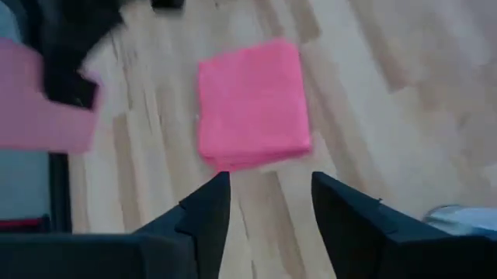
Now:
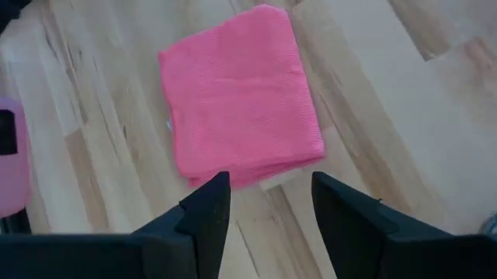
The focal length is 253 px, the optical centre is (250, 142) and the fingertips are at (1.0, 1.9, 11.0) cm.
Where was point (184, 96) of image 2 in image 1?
[212, 97]
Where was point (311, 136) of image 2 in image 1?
[302, 135]
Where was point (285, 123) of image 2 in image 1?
[284, 123]
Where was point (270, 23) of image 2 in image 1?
[283, 54]
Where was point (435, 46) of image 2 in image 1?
[397, 82]
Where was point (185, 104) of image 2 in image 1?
[212, 103]
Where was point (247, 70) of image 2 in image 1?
[262, 84]
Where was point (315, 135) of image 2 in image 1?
[305, 134]
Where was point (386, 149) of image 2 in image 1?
[355, 149]
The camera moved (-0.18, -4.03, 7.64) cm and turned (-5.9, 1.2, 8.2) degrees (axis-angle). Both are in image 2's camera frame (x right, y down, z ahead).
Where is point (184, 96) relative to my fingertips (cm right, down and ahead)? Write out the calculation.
Same point in image 1: (212, 97)
Lens distortion: small
Without the rotation = (212, 97) rotated by (5.9, -1.2, -8.2) degrees = (198, 76)
Disparity in y = 76 - 96 = -20 px
Pixels from centre = 76 - 142 = -66 px
Depth = (focal length · move down - pixels from centre · move ahead) / disparity = (253 · (-4.03) - (-66) · 7.64) / (-20) = (-1019.59 - (-504.24)) / (-20) = -515.35 / (-20) = 25.8 cm
Right of the camera = (x - centre x) · depth / focal length = (184 - 250) · 25.8 / 253 = -6.7 cm
Down from the camera = (y - centre y) · depth / focal length = (96 - 142) · 25.8 / 253 = -4.7 cm
Offset = (right, down, depth) - fingertips = (-6.7, -4.7, 25.8) - (1.0, 1.9, 11.0) = (-7.7, -6.6, 14.8) cm
Is that point where the fingertips would close? no
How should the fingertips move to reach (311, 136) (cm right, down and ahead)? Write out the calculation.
Same point in image 1: (302, 135)
Lens distortion: small
Without the rotation = (302, 135) rotated by (5.9, -1.2, -8.2) degrees = (294, 102)
Disparity in y = 102 - 136 = -34 px
Pixels from centre = 102 - 142 = -40 px
Depth = (focal length · move down - pixels from centre · move ahead) / disparity = (253 · (-4.03) - (-40) · 7.64) / (-34) = (-1019.59 - (-305.6)) / (-34) = -713.99 / (-34) = 21.0 cm
Right of the camera = (x - centre x) · depth / focal length = (311 - 250) · 21.0 / 253 = 5.1 cm
Down from the camera = (y - centre y) · depth / focal length = (136 - 142) · 21.0 / 253 = -0.5 cm
Offset = (right, down, depth) - fingertips = (5.1, -0.5, 21.0) - (1.0, 1.9, 11.0) = (4.1, -2.4, 10.0) cm
Is that point where the fingertips would close? no
